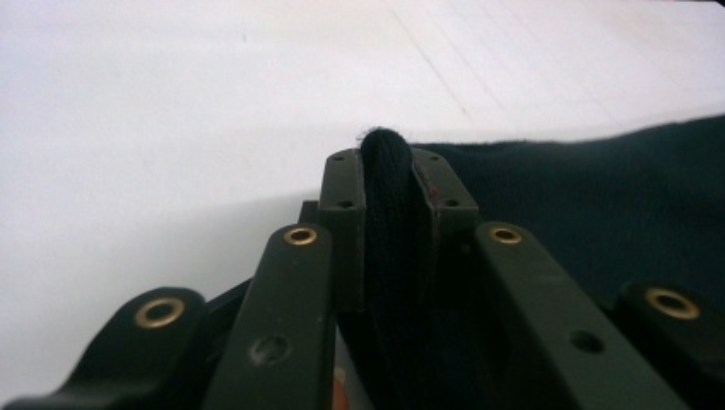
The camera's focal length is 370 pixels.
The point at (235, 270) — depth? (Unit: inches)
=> Somewhere near 5.2 in.
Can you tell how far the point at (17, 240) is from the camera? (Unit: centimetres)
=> 12.0 cm, roughly.
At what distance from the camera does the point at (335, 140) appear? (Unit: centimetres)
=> Approximately 17.9 cm.
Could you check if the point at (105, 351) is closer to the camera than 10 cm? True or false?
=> True.
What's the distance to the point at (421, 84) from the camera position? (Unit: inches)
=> Maybe 8.8 in.
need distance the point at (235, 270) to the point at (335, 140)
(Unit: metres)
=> About 0.079 m, straight-line.
